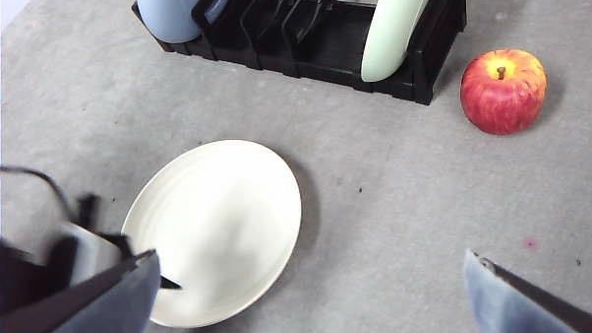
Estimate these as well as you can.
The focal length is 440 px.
Question: Advance the TCP 0.51 meters along its approach direction: would it remain short of the green plate at (403,5)? (Y/N)
Answer: N.

Question: Advance the TCP 0.5 meters along its approach direction: would it remain short of the apple at (503,91)? (Y/N)
Answer: N.

Question: Wrist camera view: which way, up or down, to aim the gripper at the green plate at (403,5)?
Answer: up

Question: Please report the left/right offset of the apple at (503,91) from the gripper. Use m. Roughly is fine. Positive means right.
Answer: 0.15

